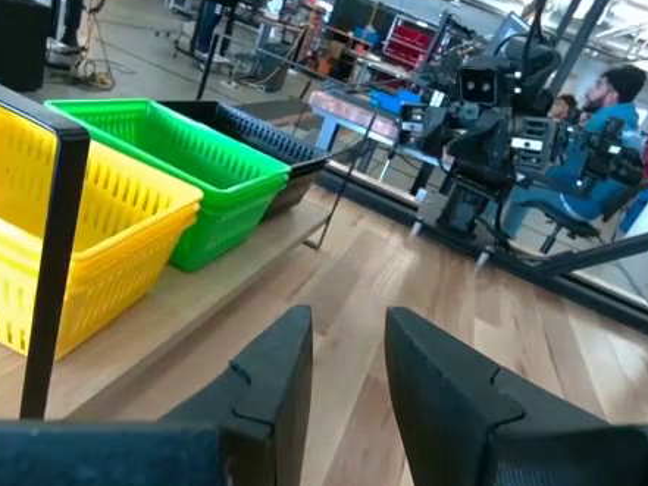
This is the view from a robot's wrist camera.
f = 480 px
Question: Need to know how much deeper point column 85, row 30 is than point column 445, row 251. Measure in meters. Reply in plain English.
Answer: The range offset of point column 85, row 30 beyond point column 445, row 251 is 3.37 m.

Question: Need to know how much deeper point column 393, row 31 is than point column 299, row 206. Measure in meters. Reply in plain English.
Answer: The range offset of point column 393, row 31 beyond point column 299, row 206 is 2.80 m.

